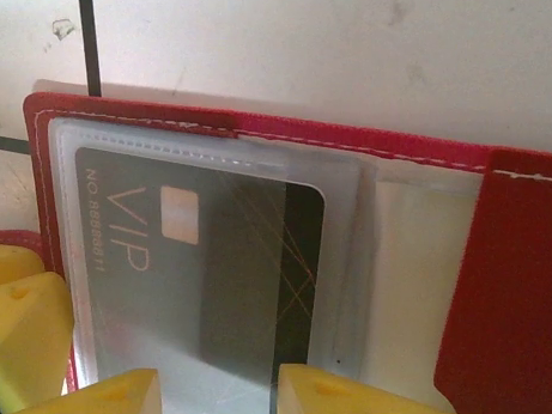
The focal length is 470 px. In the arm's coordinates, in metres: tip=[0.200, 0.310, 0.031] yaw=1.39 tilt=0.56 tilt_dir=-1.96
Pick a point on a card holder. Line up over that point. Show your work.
Card holder: at (422, 196)
Where the gripper would land: (238, 368)
Offset right in the picture ≈ 0.030 m
Offset up in the picture ≈ 0.041 m
Picture right, in the arm's axes = (cos(yaw), sin(yaw)) = (cos(1.39), sin(1.39)) = (0.180, 0.984)
Picture up, in the arm's axes = (-sin(yaw), cos(yaw)) = (-0.984, 0.180)
Move = offset right * picture right + offset up * picture up = 0.030 * (0.180, 0.984) + 0.041 * (-0.984, 0.180) = (-0.035, 0.037) m
New position = tip + move = (0.200, 0.310) + (-0.035, 0.037) = (0.165, 0.347) m
Length of the move = sqrt((-0.035)^2 + 0.037^2) = 0.051 m
Already lined up (within 0.02 m)? 0.051 >= 0.02, so no
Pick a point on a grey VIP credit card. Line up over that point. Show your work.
Grey VIP credit card: at (201, 254)
Where the gripper would land: (238, 368)
Offset right in the picture ≈ -0.008 m
Offset up in the picture ≈ 0.024 m
Picture right, in the arm's axes = (cos(yaw), sin(yaw)) = (cos(1.39), sin(1.39)) = (0.180, 0.984)
Picture up, in the arm's axes = (-sin(yaw), cos(yaw)) = (-0.984, 0.180)
Move = offset right * picture right + offset up * picture up = -0.008 * (0.180, 0.984) + 0.024 * (-0.984, 0.180) = (-0.025, -0.004) m
New position = tip + move = (0.200, 0.310) + (-0.025, -0.004) = (0.175, 0.306) m
Length of the move = sqrt((-0.025)^2 + (-0.004)^2) = 0.025 m
Already lined up (within 0.02 m)? 0.025 >= 0.02, so no
